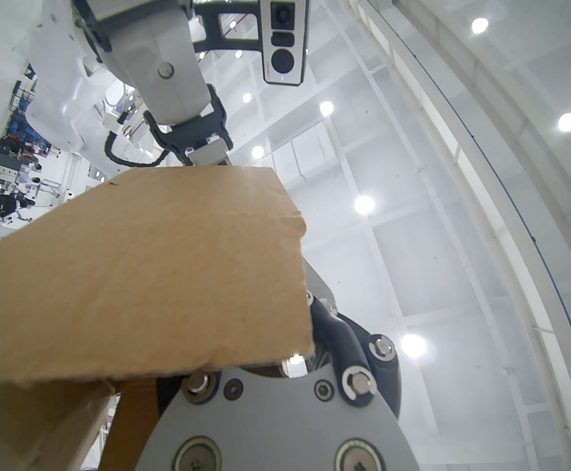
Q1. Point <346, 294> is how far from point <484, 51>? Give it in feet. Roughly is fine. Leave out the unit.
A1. 17

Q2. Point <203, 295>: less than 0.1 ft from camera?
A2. No.

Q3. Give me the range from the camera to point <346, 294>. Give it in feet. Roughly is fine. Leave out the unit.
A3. 15

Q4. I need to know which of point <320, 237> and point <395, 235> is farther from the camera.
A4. point <320, 237>

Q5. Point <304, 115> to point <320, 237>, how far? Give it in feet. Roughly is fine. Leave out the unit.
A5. 11

